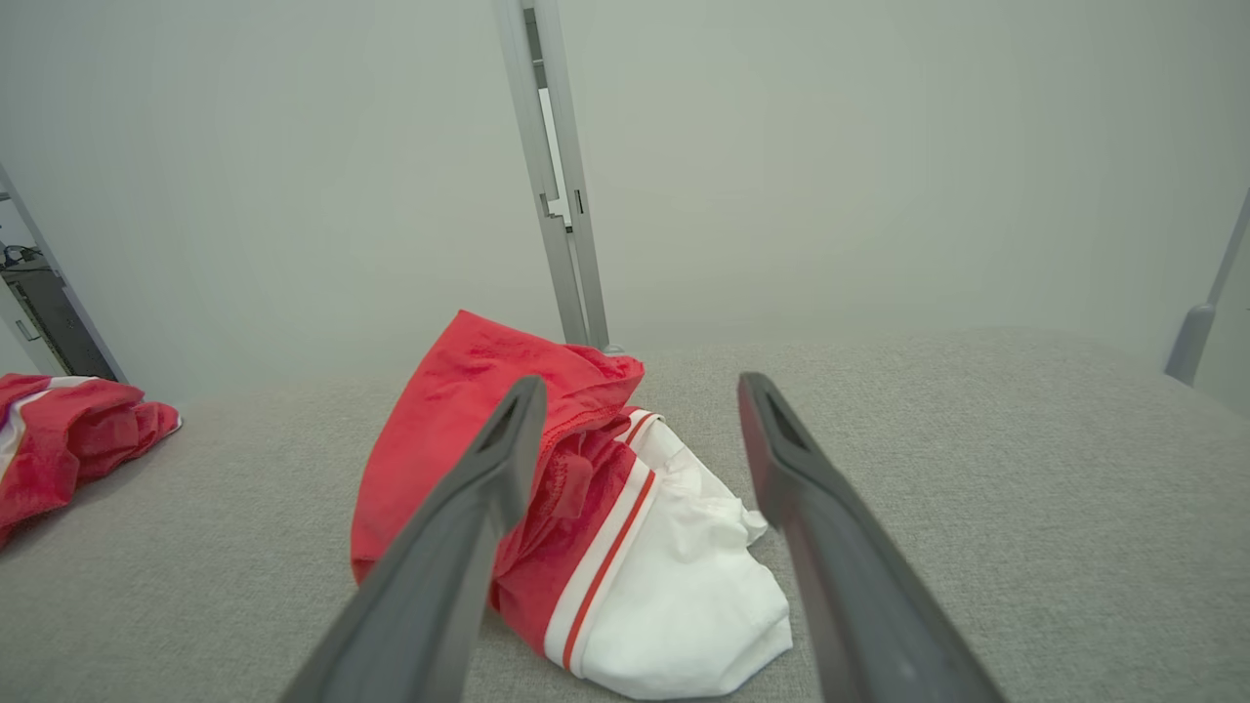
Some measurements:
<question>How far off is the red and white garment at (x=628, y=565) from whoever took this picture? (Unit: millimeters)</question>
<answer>219</answer>
